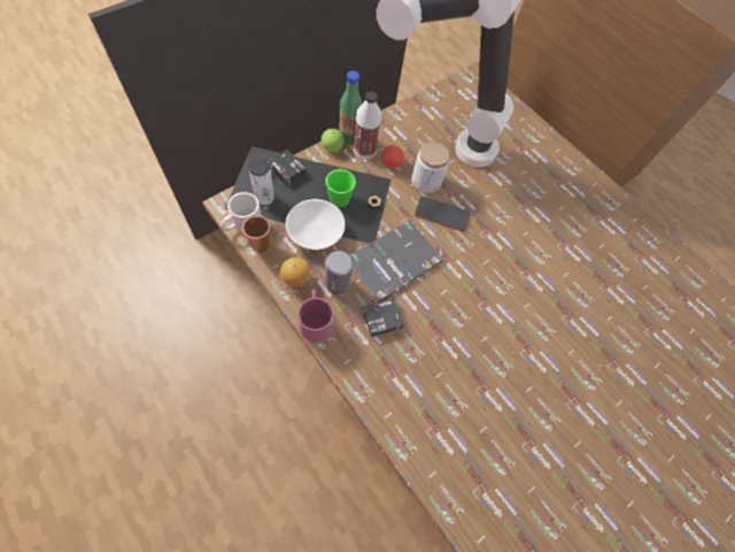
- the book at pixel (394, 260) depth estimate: 4.1 feet
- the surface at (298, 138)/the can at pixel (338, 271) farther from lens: The surface at (298, 138)
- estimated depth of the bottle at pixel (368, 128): 4.2 feet
